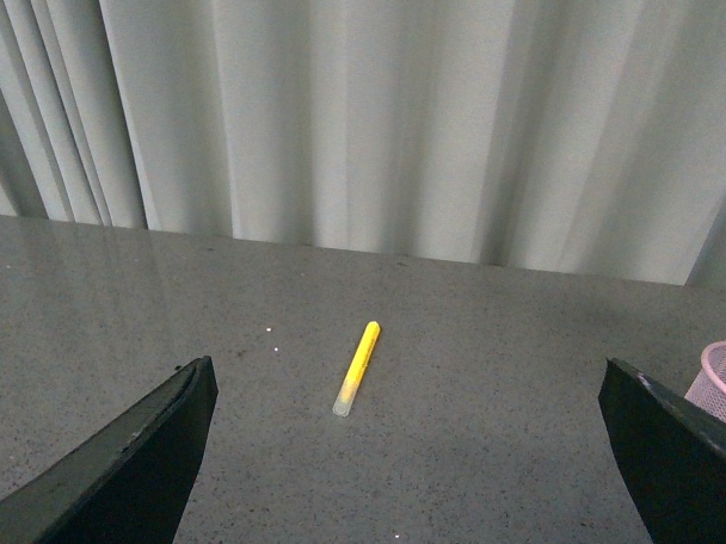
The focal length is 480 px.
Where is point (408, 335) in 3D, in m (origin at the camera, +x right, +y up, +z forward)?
(0.052, -0.073, 0.544)

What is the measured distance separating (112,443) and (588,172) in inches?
24.95

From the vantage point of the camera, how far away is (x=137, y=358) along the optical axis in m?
0.489

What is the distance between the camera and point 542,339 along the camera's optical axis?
1.805 feet

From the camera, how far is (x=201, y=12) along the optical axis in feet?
1.866

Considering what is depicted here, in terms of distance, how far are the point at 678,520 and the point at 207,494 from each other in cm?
35.6

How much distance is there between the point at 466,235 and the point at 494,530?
0.403 m

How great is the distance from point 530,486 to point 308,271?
1.262 feet

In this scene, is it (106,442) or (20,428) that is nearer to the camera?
(106,442)

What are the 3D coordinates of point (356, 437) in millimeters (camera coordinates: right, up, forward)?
(-6, -145, 417)

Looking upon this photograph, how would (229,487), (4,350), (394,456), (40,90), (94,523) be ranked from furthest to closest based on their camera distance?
1. (40,90)
2. (4,350)
3. (394,456)
4. (229,487)
5. (94,523)

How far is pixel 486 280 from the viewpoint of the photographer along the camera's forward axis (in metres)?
0.655

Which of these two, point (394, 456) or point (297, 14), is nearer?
point (394, 456)

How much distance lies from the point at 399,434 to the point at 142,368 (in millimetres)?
266

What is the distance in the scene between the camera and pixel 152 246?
691 millimetres

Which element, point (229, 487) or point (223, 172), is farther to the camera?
point (223, 172)

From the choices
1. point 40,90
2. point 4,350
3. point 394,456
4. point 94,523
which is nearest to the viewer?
point 94,523

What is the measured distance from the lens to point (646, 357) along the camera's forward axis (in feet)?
1.738

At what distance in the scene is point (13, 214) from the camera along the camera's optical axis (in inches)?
30.31

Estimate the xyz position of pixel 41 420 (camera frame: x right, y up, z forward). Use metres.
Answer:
(-0.285, -0.132, 0.414)

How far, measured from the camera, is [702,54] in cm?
53.8

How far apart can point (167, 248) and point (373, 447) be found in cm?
44.4

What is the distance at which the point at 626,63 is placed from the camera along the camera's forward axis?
20.68 inches
